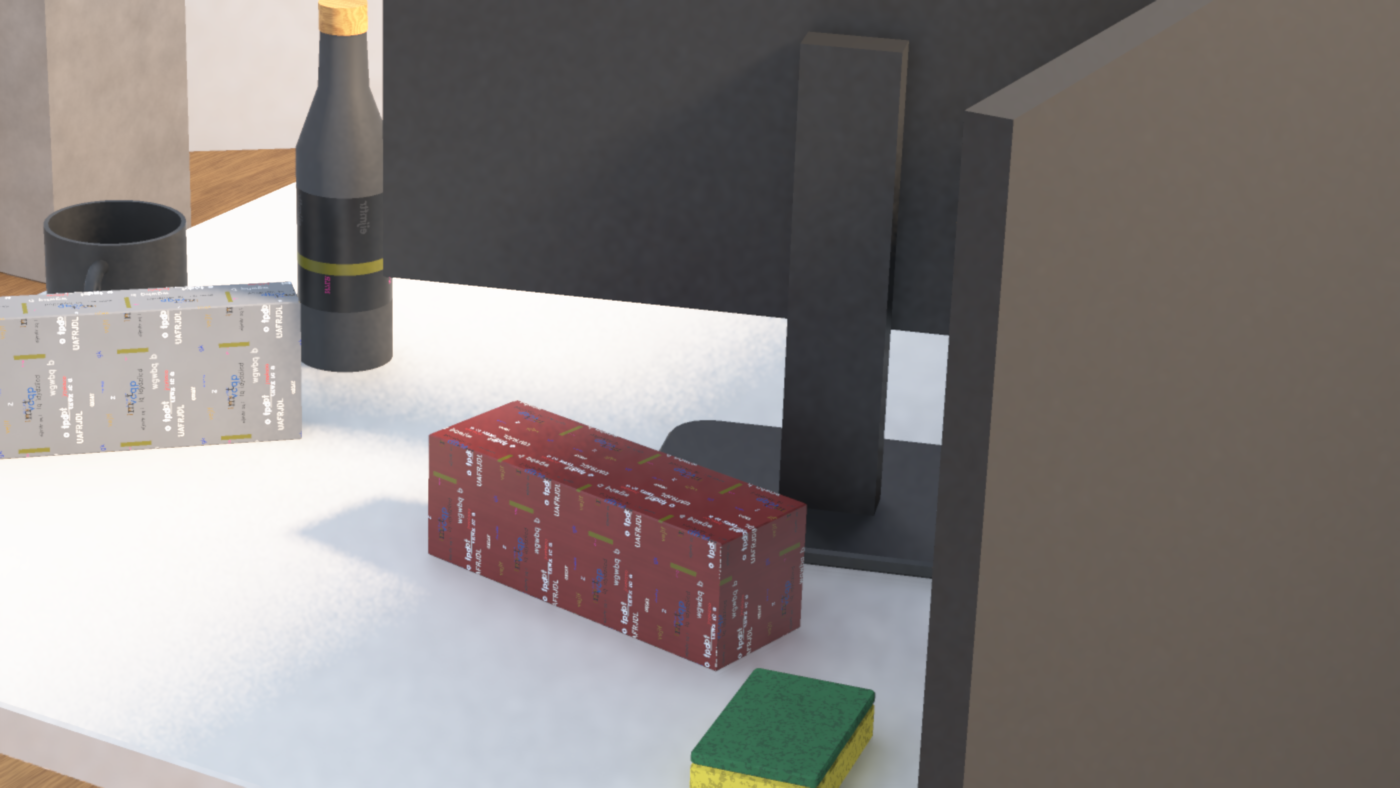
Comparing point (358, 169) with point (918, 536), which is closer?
point (918, 536)

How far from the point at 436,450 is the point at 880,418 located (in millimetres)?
249

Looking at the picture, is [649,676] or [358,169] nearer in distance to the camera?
[649,676]

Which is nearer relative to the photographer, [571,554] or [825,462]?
[571,554]

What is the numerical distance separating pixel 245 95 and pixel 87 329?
310.6 cm

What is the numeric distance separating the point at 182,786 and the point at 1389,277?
0.695 metres

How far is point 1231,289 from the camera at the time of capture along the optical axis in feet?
4.728

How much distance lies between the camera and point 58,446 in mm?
1824

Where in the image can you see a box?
(617, 532)

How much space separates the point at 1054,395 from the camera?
126.1 cm

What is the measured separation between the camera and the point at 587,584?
1643 millimetres

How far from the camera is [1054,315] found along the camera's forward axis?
124.1cm

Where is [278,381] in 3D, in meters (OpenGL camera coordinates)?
(-0.248, 0.007, -1.844)

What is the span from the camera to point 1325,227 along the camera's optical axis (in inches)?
61.31

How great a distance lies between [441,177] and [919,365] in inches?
15.28

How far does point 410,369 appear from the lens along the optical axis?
1.972m

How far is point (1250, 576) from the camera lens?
1572 mm

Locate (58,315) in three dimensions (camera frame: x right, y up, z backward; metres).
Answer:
(-0.368, 0.045, -1.795)
